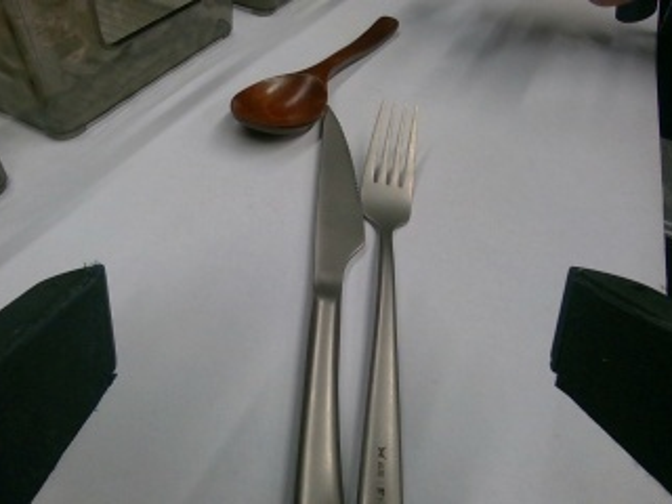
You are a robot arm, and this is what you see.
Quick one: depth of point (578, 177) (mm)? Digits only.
250
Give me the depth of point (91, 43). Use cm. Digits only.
19.3
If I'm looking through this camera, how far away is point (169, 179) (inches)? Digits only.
7.9
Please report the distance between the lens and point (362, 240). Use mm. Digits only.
190
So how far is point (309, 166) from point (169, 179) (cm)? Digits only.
6.6
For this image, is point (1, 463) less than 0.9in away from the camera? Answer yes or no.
no
